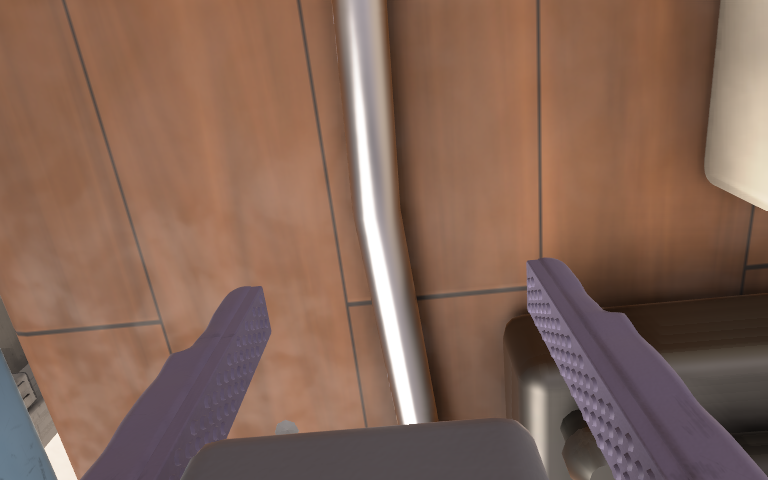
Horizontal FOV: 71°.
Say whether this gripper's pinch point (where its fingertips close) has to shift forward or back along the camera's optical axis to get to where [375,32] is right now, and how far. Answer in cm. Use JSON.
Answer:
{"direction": "forward", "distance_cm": 2.3}

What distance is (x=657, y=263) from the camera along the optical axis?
0.787ft

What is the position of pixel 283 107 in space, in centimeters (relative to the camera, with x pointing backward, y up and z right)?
(-21.9, 5.4, -4.1)

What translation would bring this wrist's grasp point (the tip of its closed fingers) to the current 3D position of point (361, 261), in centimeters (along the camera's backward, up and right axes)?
(-7.5, 0.8, -1.4)

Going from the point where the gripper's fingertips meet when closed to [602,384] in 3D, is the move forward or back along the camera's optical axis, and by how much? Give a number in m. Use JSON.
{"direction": "back", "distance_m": 0.064}

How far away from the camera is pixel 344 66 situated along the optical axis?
19.6cm

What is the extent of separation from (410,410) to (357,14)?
0.171 metres

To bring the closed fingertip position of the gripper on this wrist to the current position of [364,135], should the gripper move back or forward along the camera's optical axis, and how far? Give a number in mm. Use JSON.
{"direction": "forward", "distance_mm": 35}

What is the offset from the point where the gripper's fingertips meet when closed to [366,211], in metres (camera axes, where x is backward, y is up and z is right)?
(-0.046, 0.029, -0.011)

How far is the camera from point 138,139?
225 millimetres

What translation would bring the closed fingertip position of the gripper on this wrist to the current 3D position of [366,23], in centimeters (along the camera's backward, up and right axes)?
(-2.1, 9.4, -1.0)

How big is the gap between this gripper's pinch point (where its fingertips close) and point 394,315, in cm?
6.4

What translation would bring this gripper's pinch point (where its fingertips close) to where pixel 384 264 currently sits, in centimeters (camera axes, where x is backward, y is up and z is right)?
(-5.4, 0.8, -0.3)

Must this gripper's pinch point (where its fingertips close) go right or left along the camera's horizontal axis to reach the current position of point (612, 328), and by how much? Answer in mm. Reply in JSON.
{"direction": "right", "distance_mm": 47}

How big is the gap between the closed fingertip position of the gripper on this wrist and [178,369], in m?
0.068

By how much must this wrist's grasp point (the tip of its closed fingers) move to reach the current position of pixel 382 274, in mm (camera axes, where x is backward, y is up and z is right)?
(-56, 3, -4)

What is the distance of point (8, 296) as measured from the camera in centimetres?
25.4

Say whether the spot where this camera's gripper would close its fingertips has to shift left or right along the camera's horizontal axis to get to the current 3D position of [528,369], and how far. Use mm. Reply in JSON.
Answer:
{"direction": "right", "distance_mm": 53}
